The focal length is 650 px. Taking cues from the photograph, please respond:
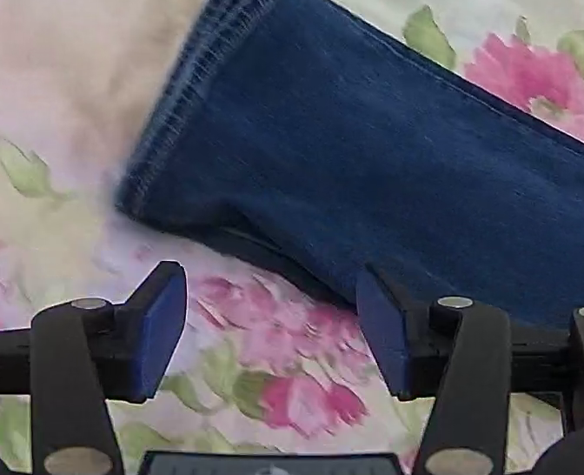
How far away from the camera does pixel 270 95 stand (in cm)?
32.2

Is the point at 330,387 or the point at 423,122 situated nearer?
the point at 330,387

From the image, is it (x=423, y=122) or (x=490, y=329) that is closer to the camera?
(x=490, y=329)

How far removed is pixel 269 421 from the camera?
0.840 feet

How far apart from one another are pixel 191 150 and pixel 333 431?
0.139m

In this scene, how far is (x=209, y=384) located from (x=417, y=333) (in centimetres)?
16.5

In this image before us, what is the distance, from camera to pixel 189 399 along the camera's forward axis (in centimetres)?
24.7

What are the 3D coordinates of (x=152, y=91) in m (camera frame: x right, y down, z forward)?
(-0.066, -0.068, 0.297)

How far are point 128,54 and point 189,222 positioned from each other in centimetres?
9.2

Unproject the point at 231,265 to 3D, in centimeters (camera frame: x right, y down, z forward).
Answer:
(-2.6, 1.2, 28.0)

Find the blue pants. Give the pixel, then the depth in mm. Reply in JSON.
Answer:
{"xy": [450, 176], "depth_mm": 352}

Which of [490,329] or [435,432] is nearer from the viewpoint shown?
[435,432]

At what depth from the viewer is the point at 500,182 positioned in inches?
14.44

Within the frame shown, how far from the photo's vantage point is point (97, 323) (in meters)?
0.100

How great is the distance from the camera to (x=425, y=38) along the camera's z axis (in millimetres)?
401

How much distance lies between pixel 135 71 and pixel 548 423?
27.1cm

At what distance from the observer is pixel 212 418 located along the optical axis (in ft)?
0.811

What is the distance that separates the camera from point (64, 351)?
0.088 metres
